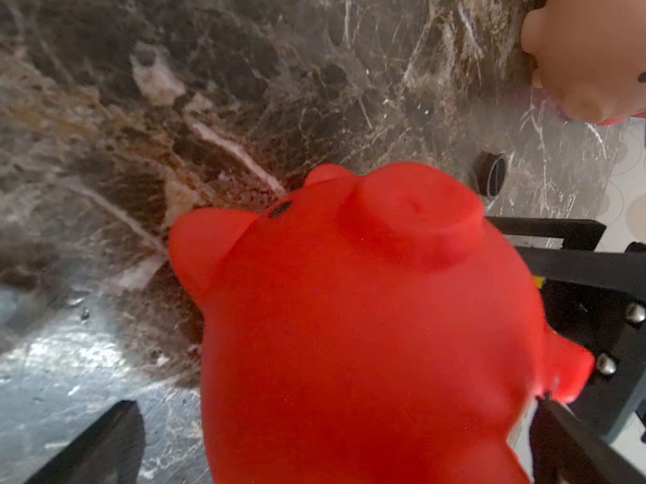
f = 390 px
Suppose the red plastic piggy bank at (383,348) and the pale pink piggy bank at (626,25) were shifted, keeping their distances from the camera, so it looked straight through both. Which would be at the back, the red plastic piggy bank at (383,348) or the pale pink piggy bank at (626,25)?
the pale pink piggy bank
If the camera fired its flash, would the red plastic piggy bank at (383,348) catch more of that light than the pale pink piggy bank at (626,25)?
yes
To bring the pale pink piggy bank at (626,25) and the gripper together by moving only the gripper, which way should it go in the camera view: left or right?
right
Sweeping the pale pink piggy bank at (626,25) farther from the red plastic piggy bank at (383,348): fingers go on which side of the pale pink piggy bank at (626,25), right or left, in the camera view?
left
